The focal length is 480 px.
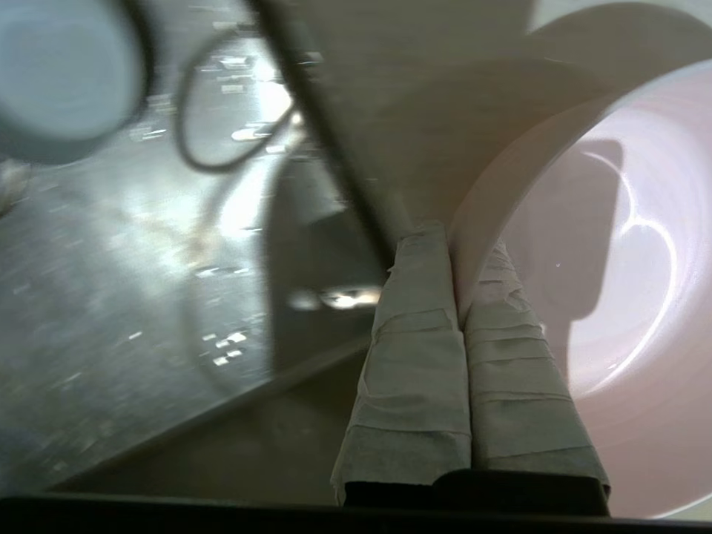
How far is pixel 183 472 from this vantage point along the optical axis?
1.312 ft

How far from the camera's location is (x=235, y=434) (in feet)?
1.291

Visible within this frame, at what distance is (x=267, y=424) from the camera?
15.37 inches

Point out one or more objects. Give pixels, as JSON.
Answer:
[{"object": "pale pink bowl", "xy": [670, 282]}]

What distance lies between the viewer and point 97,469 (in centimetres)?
40.0
